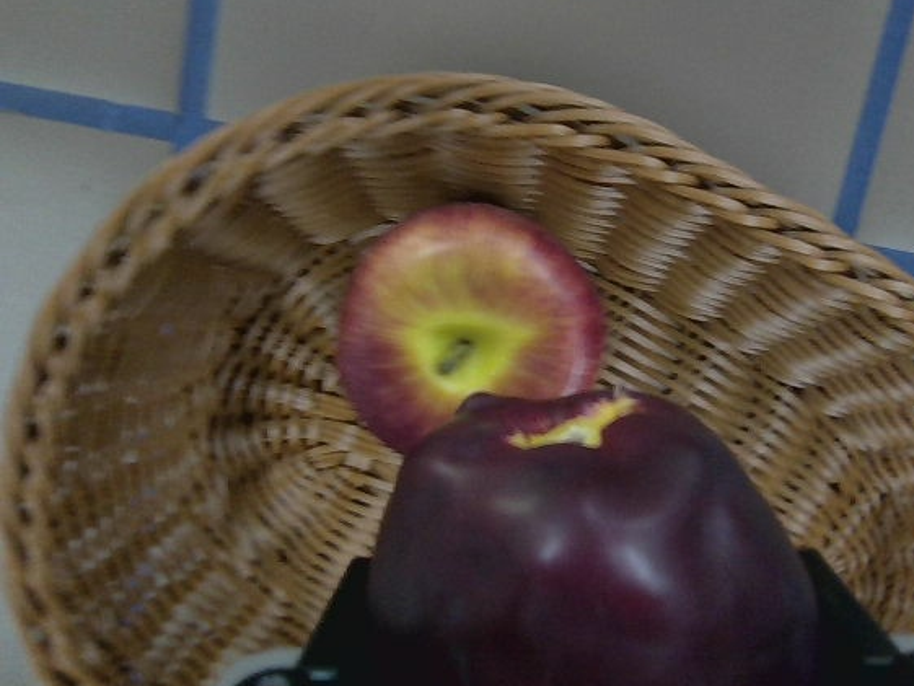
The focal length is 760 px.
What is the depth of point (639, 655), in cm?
13.1
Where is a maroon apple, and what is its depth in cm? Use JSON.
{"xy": [597, 569], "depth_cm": 13.2}
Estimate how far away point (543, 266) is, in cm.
19.5
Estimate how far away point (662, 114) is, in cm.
26.6
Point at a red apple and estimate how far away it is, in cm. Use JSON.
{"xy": [468, 325], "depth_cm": 19.5}
